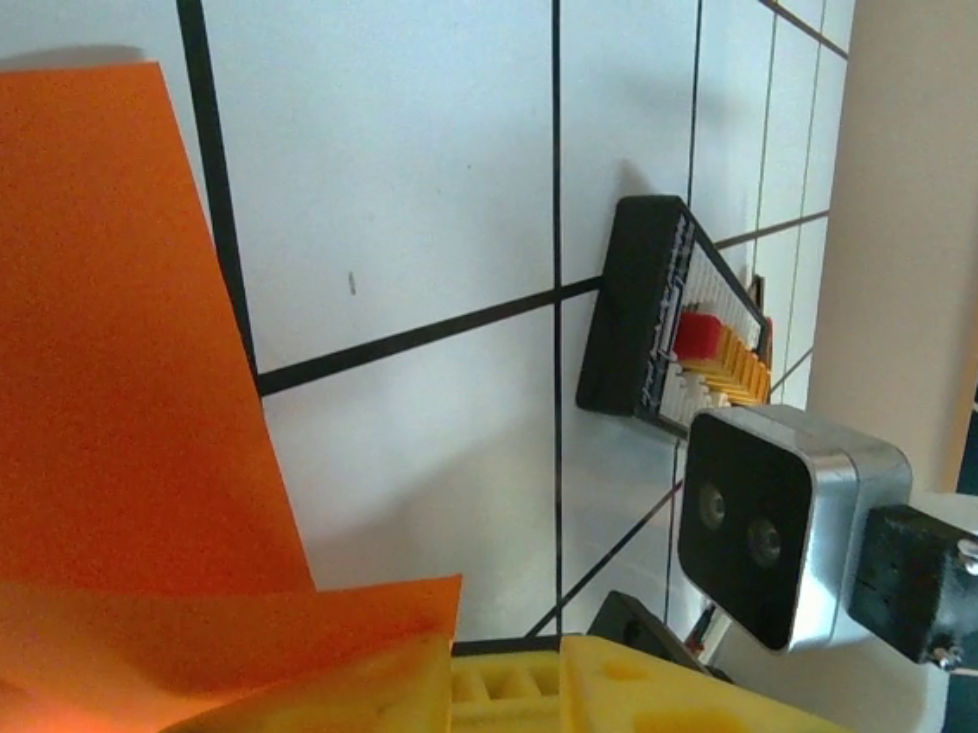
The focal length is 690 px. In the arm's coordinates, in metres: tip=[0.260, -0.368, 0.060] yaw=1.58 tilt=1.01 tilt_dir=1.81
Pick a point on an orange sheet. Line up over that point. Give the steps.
Orange sheet: pixel (71, 216)
Where the gripper would land: (269, 575)
Offset right in the image ≈ -0.023 m
Offset up in the image ≈ 0.060 m
Image right, in the arm's axes = (cos(yaw), sin(yaw)) = (cos(1.58), sin(1.58)) = (-0.009, 1.000)
Image up, in the arm's axes = (-sin(yaw), cos(yaw)) = (-1.000, -0.009)
Move = offset right · image right + offset up · image up = -0.023 · (-0.009, 1.000) + 0.060 · (-1.000, -0.009) = (-0.060, -0.024) m
Goal = tip + move = (0.260, -0.368) + (-0.060, -0.024) = (0.200, -0.392) m
Distance to move = √((-0.060)² + (-0.024)²) = 0.065 m
Lined up before moving (within 0.02 m)? 0.065 ≥ 0.02, so no
